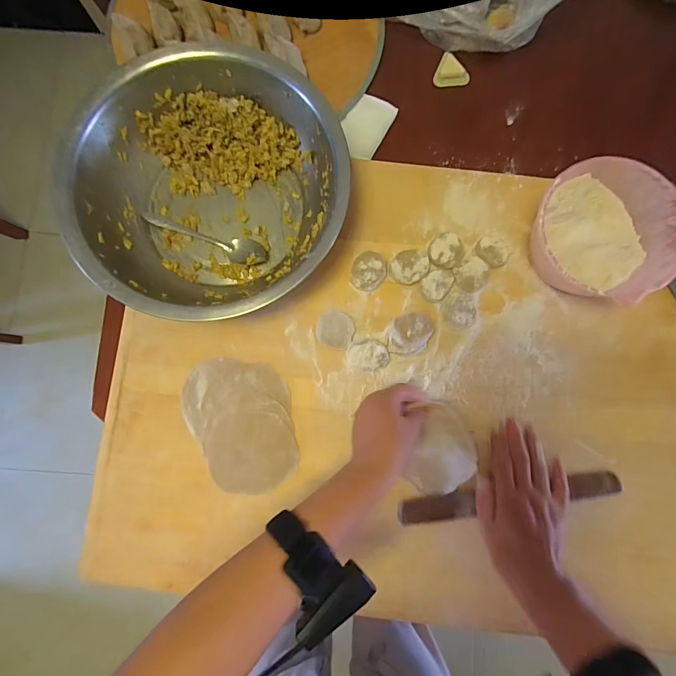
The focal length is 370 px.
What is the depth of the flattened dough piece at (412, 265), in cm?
46.7
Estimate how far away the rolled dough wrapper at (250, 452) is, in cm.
44.4
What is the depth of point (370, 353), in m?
0.44
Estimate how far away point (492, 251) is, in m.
0.46
